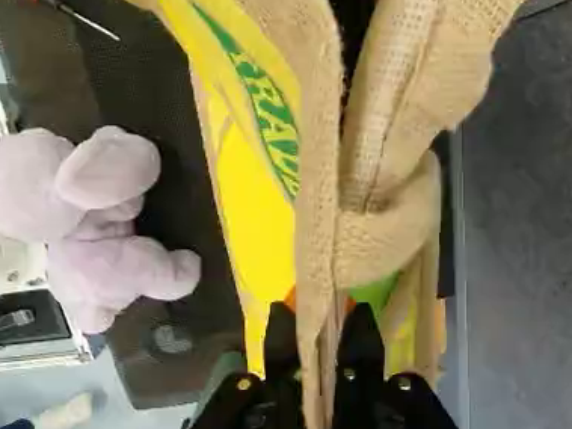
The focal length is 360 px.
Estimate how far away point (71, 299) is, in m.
0.462
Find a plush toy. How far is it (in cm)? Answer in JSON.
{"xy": [58, 194], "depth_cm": 38.6}
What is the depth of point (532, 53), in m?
0.343
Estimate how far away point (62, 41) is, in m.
0.484
